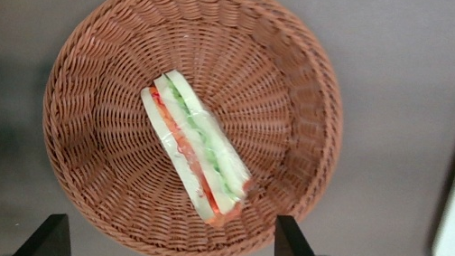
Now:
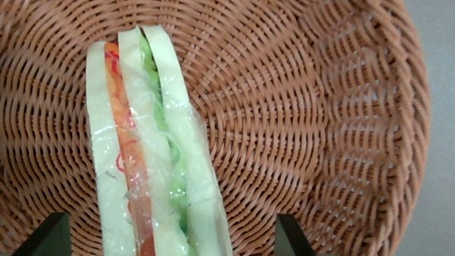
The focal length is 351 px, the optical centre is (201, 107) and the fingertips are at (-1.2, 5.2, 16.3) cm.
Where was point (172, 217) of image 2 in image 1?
[210, 166]
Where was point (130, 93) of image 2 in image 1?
[172, 113]
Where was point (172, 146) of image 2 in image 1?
[201, 134]
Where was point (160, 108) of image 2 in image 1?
[189, 117]
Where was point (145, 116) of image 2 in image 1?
[183, 123]
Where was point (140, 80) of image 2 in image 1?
[174, 104]
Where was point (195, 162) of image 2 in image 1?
[214, 138]
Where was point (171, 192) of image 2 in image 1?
[206, 155]
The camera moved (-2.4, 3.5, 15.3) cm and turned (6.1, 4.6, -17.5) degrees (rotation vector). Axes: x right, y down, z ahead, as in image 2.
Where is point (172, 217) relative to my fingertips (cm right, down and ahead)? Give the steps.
Same point in image 1: (210, 166)
Lens distortion: small
With the camera's turn undone = (210, 166) rotated by (-6.1, -4.6, 17.5) degrees = (158, 201)
Shift in y = 201 − 217 = -16 px
Pixels from centre = 201 − 107 = 94 px
Depth = (focal length × move down − pixels from centre × move ahead) / shift = (351 × 3.5 − 94 × 15.3) / (-16) = (1228.5 − 1438.2) / (-16) = -209.7 / (-16) = 13.1 cm
Right of the camera = (x − centre x) × depth / focal length = (172 − 201) × 13.1 / 351 = -1.1 cm
Down from the camera = (y − centre y) × depth / focal length = (217 − 107) × 13.1 / 351 = 4.1 cm
Offset = (right, down, depth) − fingertips = (-1.1, 4.1, 13.1) − (-1.2, 5.2, 16.3) = (0.1, -1.1, -3.2) cm
Between the fingers? maybe
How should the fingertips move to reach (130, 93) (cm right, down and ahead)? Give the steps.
Same point in image 1: (172, 113)
Lens distortion: small
With the camera's turn undone = (172, 113) rotated by (-6.1, -4.6, 17.5) degrees = (137, 137)
Shift in y = 137 − 93 = 44 px
Pixels from centre = 137 − 107 = 30 px
Depth = (focal length × move down − pixels from centre × move ahead) / shift = (351 × 3.5 − 30 × 15.3) / 44 = (1228.5 − 459) / 44 = 769.5 / 44 = 17.5 cm
Right of the camera = (x − centre x) × depth / focal length = (130 − 201) × 17.5 / 351 = -3.5 cm
Down from the camera = (y − centre y) × depth / focal length = (93 − 107) × 17.5 / 351 = -0.7 cm
Offset = (right, down, depth) − fingertips = (-3.5, -0.7, 17.5) − (-1.2, 5.2, 16.3) = (-2.3, -5.9, 1.2) cm
Between the fingers? no
